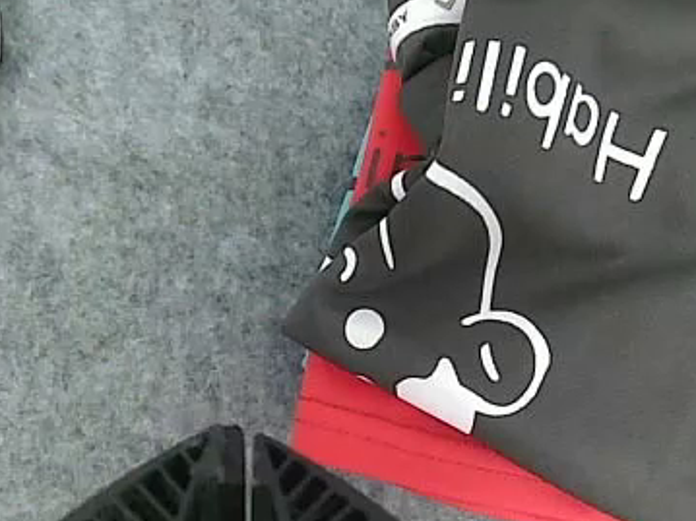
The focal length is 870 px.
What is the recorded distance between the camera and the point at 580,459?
0.227 m

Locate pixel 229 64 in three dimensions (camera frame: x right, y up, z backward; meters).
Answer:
(-0.036, 0.059, -0.267)

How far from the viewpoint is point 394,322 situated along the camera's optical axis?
0.751 feet

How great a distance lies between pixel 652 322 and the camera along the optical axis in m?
0.229

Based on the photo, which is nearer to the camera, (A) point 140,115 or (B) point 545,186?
(B) point 545,186

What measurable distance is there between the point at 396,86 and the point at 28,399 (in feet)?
0.451

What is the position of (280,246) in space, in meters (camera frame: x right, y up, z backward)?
(-0.021, 0.004, -0.269)

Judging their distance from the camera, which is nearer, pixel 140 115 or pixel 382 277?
pixel 382 277

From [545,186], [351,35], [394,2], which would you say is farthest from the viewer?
[351,35]

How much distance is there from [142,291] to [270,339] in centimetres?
4.1

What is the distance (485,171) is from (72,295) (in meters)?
0.123

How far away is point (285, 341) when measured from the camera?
26.8cm

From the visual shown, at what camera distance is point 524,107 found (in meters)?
0.214

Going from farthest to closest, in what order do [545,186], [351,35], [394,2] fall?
1. [351,35]
2. [394,2]
3. [545,186]

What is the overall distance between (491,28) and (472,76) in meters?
0.014

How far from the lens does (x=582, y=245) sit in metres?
0.229

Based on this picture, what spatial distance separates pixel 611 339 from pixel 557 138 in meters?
0.054

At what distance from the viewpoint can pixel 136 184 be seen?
257mm

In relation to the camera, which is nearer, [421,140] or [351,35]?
[421,140]

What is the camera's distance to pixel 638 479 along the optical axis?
0.746 ft

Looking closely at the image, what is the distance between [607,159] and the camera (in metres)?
0.228

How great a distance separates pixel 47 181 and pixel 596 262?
154 millimetres

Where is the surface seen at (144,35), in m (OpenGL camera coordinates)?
(-0.060, 0.066, -0.260)
